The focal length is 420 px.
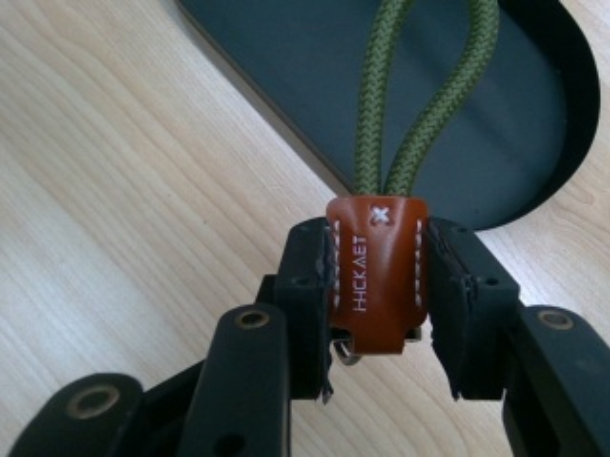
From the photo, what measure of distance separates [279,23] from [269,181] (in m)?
0.10

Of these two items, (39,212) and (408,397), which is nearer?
(408,397)

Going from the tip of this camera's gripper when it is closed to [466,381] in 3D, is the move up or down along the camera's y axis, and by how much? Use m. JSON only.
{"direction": "down", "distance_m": 0.023}

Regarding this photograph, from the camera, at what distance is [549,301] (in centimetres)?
22.6

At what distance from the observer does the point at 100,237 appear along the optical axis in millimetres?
252

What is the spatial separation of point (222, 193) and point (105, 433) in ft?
0.66

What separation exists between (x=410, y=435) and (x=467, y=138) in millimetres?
173

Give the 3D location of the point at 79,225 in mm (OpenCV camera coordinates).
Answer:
(-131, -2, 253)

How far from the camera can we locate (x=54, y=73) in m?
0.27

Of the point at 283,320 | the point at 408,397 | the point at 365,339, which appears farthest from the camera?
the point at 408,397

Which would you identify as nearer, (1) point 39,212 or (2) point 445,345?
(2) point 445,345

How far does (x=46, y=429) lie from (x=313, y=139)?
8.19 inches

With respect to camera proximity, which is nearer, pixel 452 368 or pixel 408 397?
pixel 452 368

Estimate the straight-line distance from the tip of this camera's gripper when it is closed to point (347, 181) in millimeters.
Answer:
129

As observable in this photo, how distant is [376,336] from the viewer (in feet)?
0.31

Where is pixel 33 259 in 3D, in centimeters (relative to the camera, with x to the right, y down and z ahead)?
(-15.6, 1.8, 25.4)

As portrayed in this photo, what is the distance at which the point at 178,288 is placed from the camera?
245 millimetres

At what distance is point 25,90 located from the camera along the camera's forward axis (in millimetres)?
265

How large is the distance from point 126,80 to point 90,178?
2.47 inches

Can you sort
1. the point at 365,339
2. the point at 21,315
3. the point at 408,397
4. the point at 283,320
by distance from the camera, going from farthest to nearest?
the point at 21,315
the point at 408,397
the point at 365,339
the point at 283,320

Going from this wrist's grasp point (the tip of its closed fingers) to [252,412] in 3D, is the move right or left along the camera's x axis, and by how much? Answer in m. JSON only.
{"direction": "left", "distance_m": 0.026}

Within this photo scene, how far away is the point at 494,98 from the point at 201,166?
17.9 centimetres

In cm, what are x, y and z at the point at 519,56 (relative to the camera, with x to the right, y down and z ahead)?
(13.0, -10.5, 23.9)

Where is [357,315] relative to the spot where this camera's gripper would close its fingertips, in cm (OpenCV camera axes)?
(-0.7, 1.4, -1.5)

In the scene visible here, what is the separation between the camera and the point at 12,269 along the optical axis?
25.4 cm

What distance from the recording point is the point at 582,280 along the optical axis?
0.23m

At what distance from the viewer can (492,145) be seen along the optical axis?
0.771 feet
